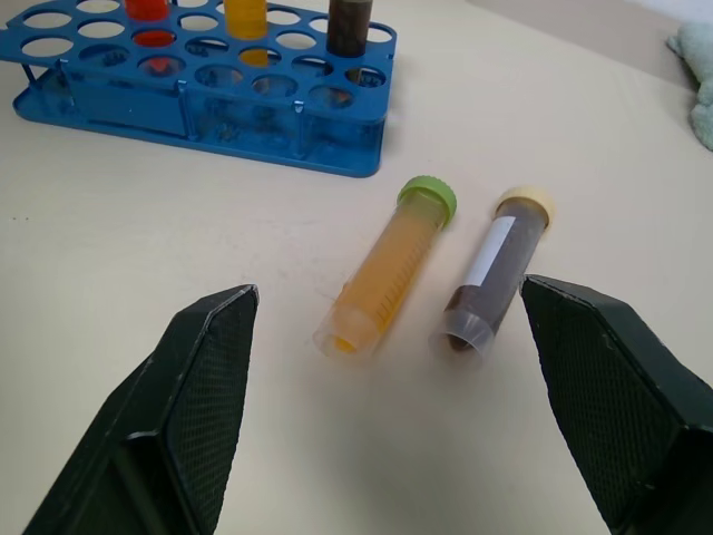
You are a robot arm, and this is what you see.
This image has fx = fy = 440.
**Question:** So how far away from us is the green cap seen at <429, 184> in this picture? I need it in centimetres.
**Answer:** 24.8 centimetres.

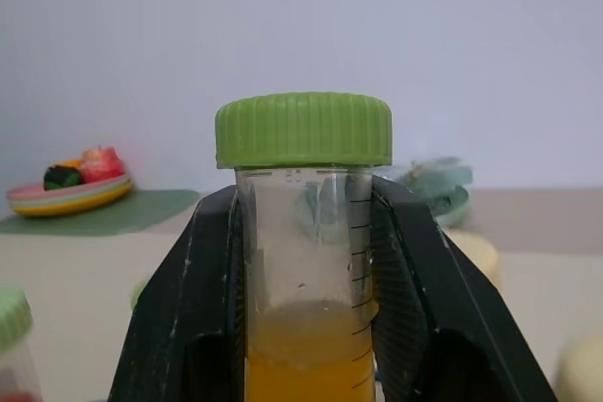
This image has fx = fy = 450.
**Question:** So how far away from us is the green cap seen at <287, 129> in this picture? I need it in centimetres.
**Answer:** 7.8 centimetres.

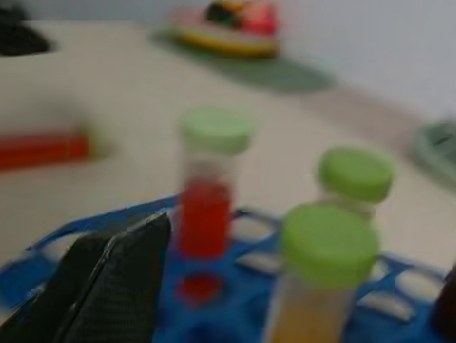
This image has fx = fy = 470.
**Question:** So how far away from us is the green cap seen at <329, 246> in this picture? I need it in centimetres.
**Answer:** 15.4 centimetres.

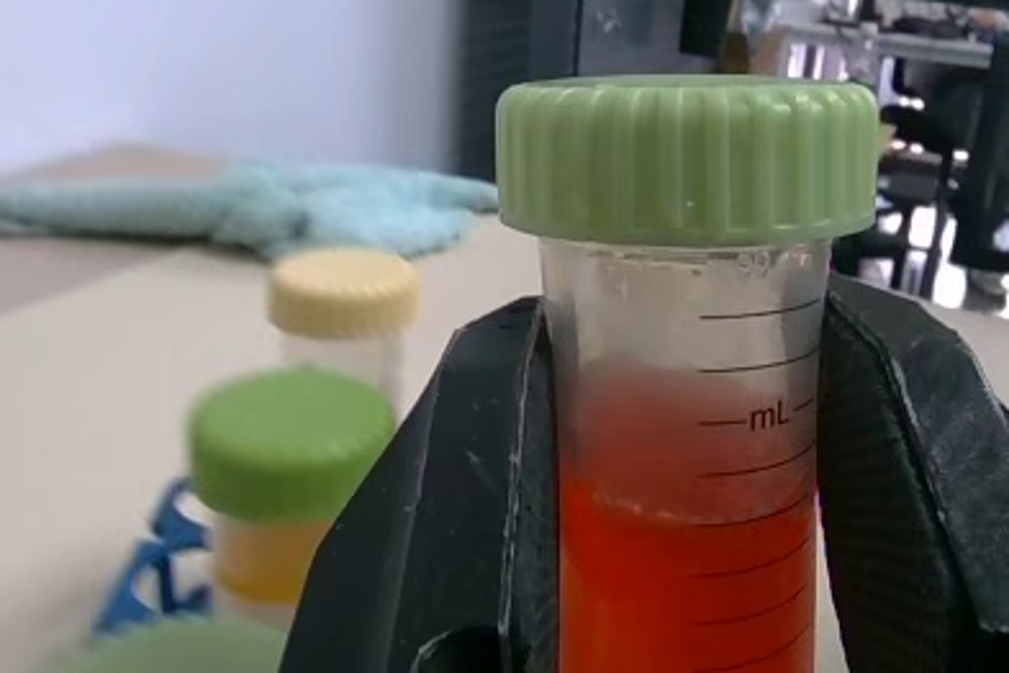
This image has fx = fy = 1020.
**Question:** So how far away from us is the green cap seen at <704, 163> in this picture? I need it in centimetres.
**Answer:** 7.5 centimetres.

